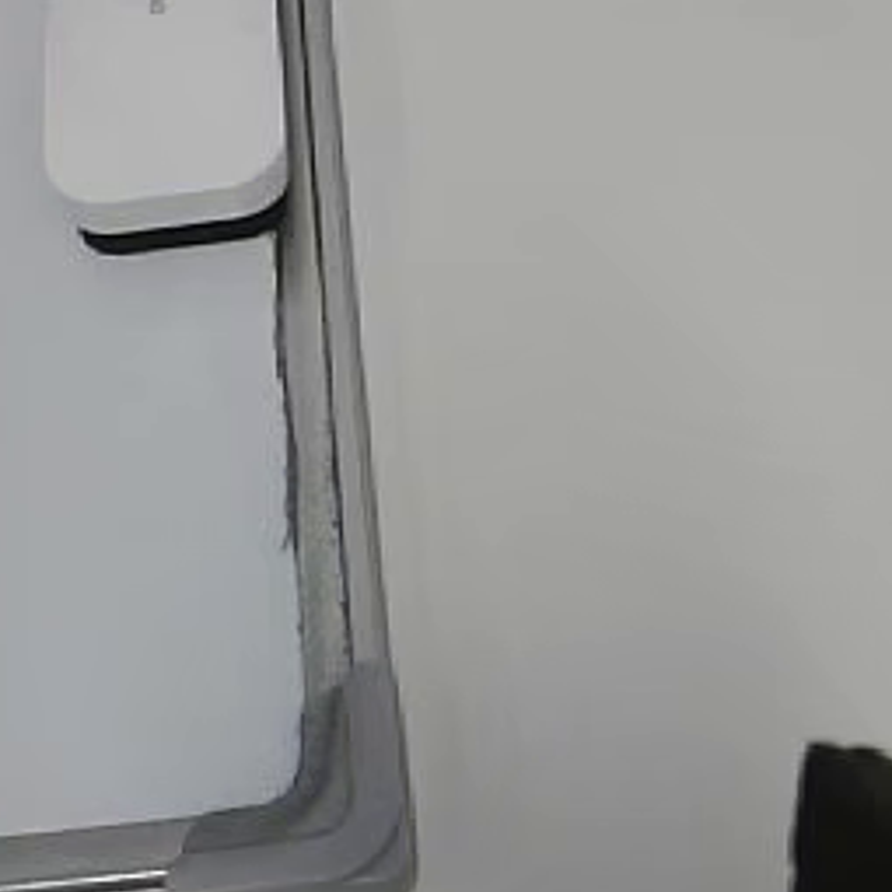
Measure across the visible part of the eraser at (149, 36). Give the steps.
True size: about 6.2 cm
Endpoints: (43, 43), (277, 28)
Apparent size = sqrt((277 - 43)^2 + (43 - 28)^2) = 234 px
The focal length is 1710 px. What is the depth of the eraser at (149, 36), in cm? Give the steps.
Distance = focal length * true size / apparent size = 1710 * 6.2 / 234 = 45.3 cm
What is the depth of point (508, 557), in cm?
36.7
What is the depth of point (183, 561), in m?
0.36
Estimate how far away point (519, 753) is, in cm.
34.0
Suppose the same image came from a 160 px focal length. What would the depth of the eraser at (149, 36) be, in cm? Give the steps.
Distance = focal length * true size / apparent size = 160 * 6.2 / 234 = 4.2 cm
